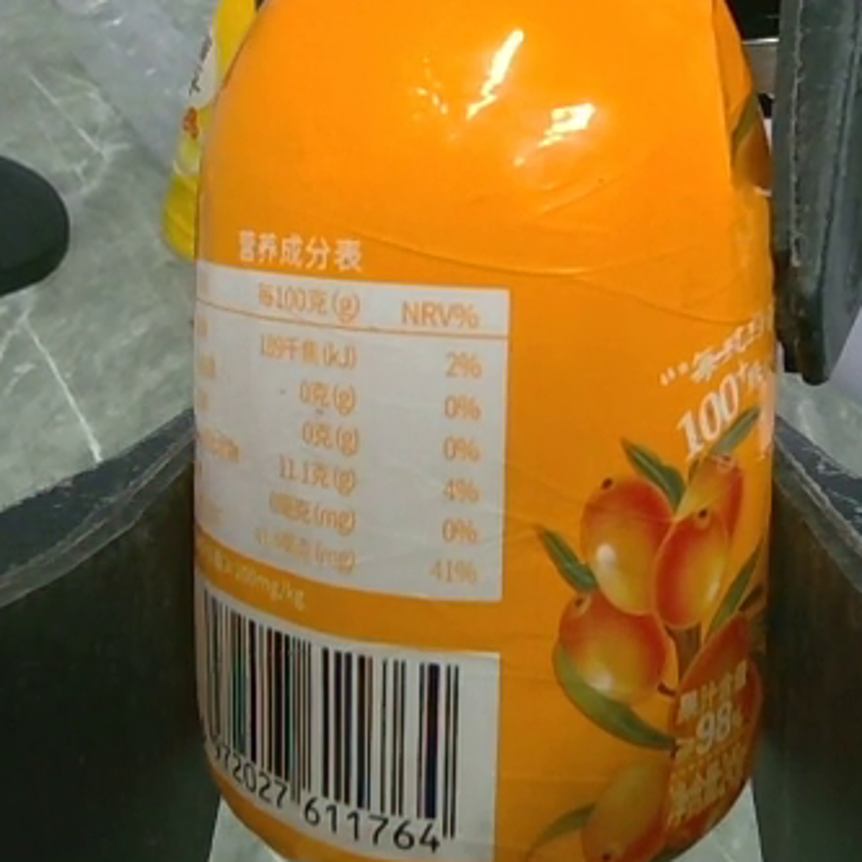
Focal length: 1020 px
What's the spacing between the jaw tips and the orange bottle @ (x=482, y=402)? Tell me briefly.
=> Measured from the fingertips, the orange bottle @ (x=482, y=402) is 0.068 metres away.
